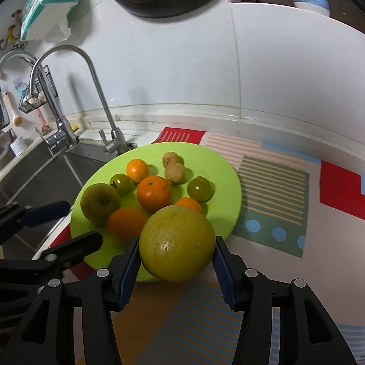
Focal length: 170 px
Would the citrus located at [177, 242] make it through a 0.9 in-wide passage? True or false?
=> False
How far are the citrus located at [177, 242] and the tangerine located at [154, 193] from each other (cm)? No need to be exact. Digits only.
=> 10
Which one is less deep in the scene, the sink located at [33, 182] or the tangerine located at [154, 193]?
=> tangerine
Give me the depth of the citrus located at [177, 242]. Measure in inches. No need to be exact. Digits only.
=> 3
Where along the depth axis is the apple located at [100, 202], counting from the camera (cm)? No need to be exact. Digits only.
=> 17
